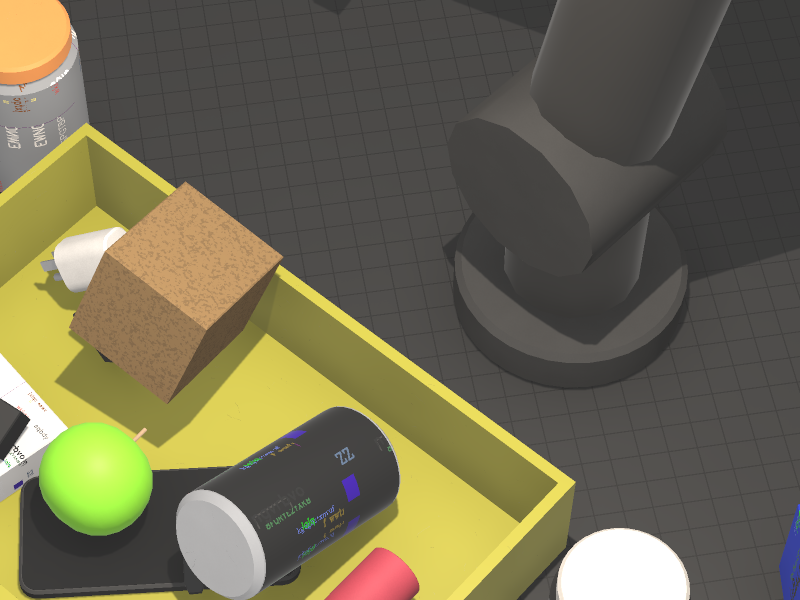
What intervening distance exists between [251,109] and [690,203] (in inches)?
11.42

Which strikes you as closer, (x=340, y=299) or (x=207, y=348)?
(x=207, y=348)

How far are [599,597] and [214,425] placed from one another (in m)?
0.307

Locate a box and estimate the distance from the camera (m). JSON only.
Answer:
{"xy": [175, 291], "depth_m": 1.350}

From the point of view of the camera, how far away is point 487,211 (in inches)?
54.90

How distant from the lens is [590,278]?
1.428m

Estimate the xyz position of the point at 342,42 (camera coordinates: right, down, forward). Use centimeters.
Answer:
(-3.8, -17.1, 162.3)

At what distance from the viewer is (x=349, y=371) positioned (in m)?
1.443

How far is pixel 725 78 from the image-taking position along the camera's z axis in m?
1.611

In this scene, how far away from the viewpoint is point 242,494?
51.72 inches

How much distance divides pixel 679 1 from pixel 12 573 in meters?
0.509

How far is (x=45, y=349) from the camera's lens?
148.0 cm

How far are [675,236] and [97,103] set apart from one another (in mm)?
387

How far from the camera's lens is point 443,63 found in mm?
1614

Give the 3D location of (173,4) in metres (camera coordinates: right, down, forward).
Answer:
(-0.152, -0.198, 1.639)

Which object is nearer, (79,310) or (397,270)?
(79,310)

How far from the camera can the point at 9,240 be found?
148.0 centimetres

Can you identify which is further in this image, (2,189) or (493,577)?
(2,189)
